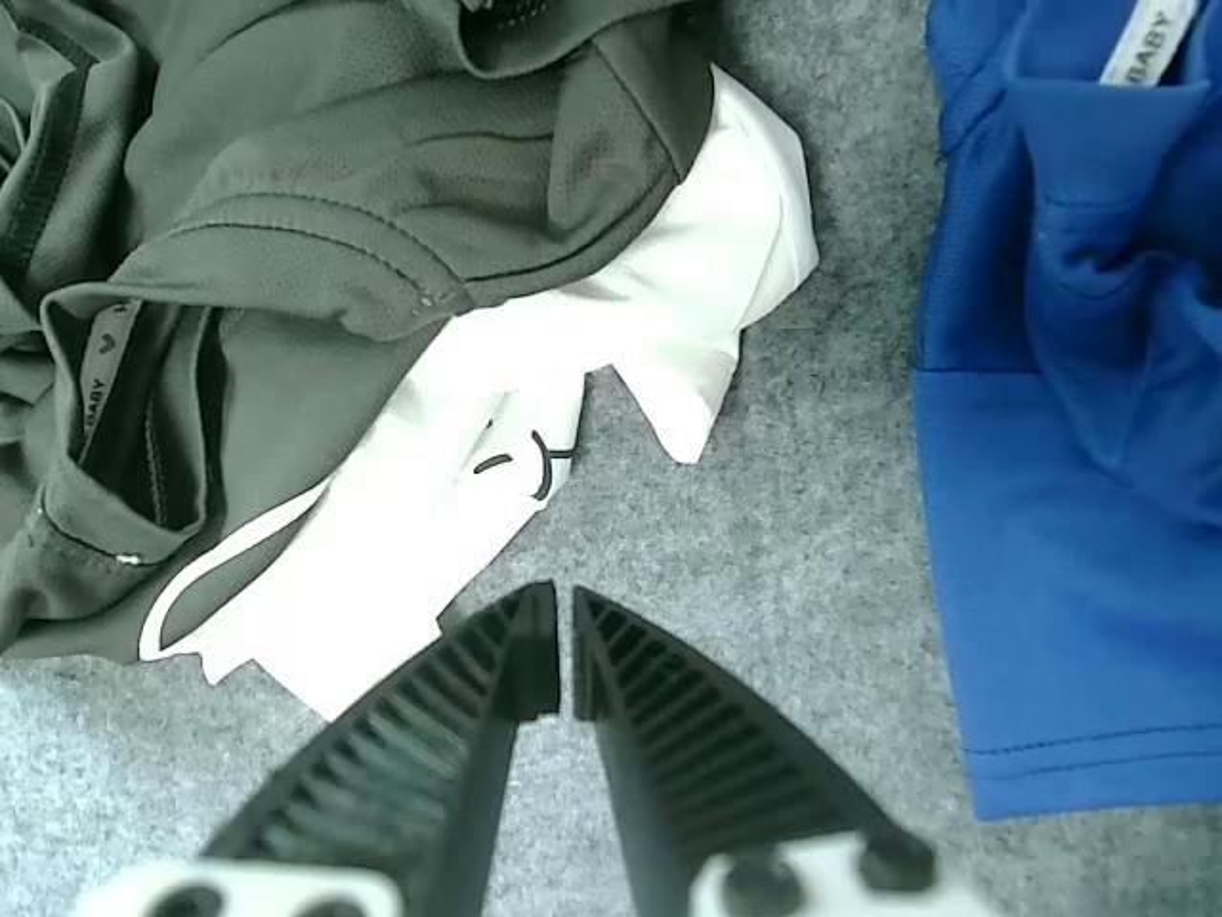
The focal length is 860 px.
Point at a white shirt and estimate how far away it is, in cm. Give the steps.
Location: (552, 400)
Endpoints: (271, 675), (804, 174)
Apparent size = √((804 − 271)² + (675 − 174)²) = 731 px
Actual size ≈ 18.1 cm
Depth = focal length × actual size / apparent size = 860 × 18.1 / 731 = 21.3 cm
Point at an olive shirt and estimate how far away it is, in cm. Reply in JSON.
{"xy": [289, 213], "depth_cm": 17.1}
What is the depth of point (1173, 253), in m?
0.167
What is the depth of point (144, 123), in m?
0.222
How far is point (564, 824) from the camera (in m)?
0.233
